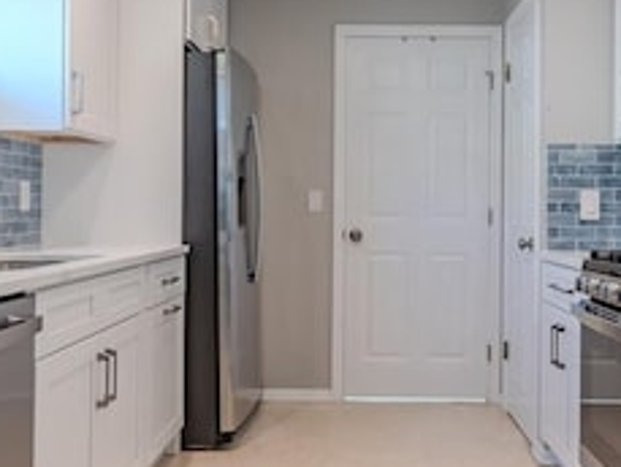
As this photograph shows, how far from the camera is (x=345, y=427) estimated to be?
395 centimetres

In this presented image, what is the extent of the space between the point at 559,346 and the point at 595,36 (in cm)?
138

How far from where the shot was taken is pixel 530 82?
12.0 feet

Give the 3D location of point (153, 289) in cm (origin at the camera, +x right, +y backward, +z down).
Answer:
(-60, -315, 22)

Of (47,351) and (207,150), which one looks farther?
(207,150)

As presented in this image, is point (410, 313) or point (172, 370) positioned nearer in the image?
point (172, 370)

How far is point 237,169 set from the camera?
12.1ft

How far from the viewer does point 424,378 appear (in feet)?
14.7

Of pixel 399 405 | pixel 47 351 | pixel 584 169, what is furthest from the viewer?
pixel 399 405

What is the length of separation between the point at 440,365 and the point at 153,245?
6.05 ft

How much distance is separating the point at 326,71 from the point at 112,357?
2.44 metres

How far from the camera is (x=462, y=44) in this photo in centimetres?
446

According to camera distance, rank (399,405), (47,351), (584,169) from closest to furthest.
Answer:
1. (47,351)
2. (584,169)
3. (399,405)

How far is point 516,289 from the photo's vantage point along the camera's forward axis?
155 inches

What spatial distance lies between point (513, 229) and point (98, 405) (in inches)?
90.6

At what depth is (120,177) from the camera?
362 centimetres

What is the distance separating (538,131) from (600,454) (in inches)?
63.7

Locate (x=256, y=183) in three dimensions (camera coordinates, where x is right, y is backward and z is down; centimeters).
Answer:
(-25, -389, -25)

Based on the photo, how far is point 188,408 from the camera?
3642 millimetres

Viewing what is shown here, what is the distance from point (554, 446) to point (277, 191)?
7.15 feet

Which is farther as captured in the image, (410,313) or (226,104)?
(410,313)

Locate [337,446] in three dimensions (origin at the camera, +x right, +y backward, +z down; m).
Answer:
(0.14, -3.63, 0.99)

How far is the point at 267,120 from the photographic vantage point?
458 centimetres
